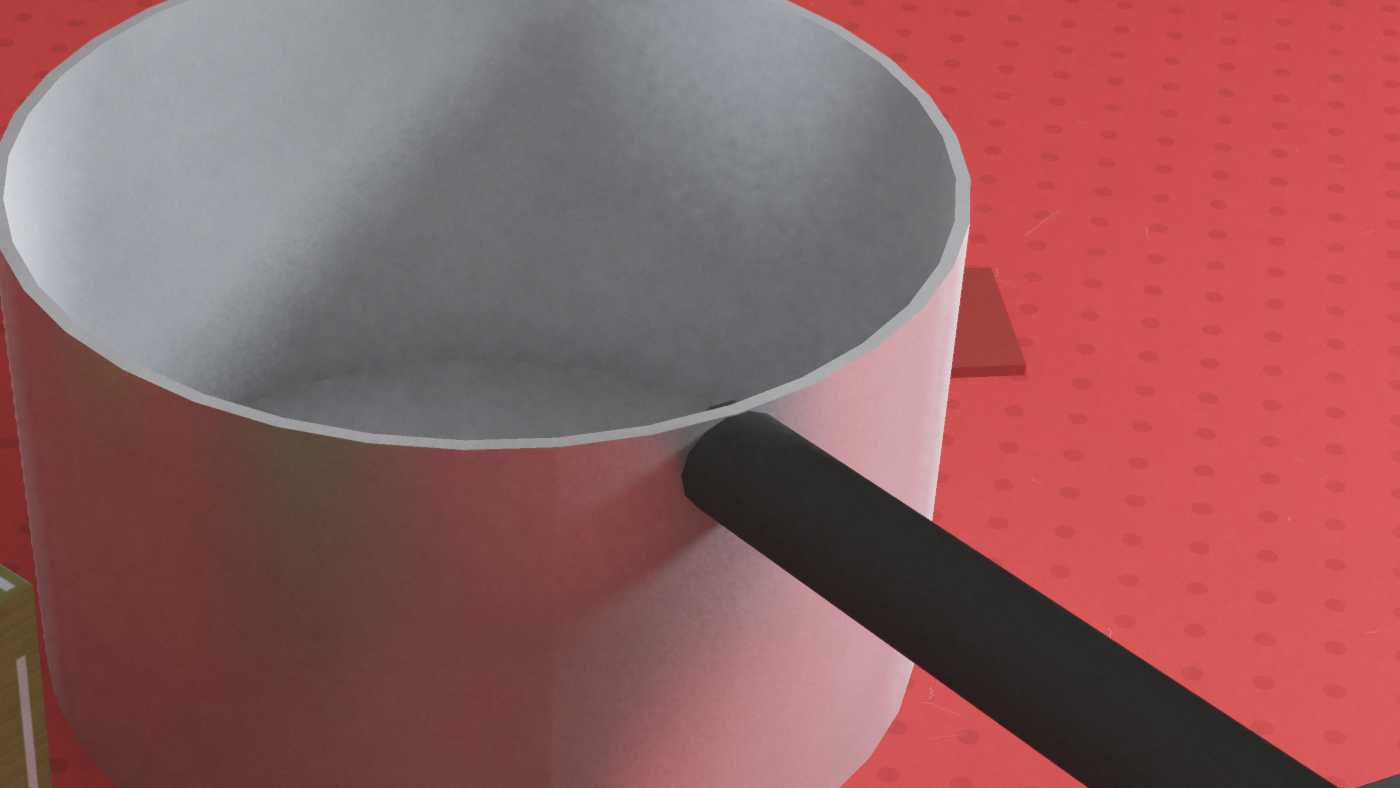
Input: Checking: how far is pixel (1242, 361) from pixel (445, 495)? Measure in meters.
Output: 0.299 m
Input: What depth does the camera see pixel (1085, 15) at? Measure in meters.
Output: 1.007 m
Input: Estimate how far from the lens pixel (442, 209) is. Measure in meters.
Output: 0.814 m
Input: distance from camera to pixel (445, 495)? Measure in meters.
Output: 0.623 m
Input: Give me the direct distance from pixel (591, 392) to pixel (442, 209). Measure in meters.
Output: 0.058 m
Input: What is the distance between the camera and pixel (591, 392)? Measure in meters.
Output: 0.829 m
